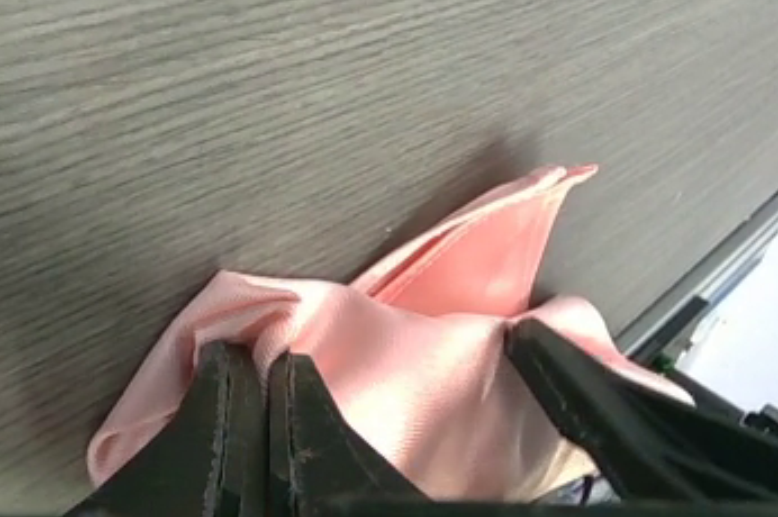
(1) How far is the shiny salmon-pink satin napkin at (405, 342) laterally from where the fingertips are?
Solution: right: 3.0 centimetres
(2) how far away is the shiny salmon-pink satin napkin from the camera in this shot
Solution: 18.8 centimetres
